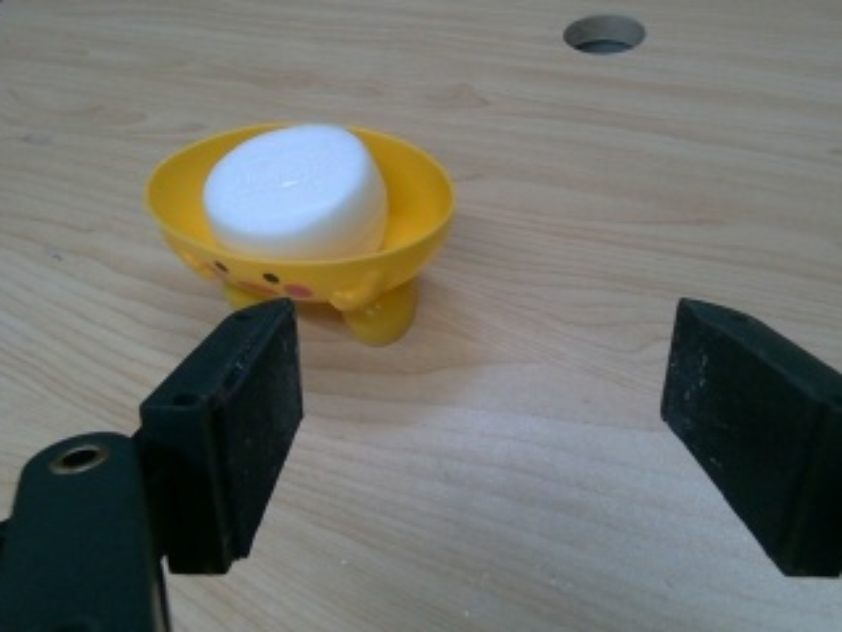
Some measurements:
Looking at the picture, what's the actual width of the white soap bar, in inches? 2.5
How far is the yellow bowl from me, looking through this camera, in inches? 7.7
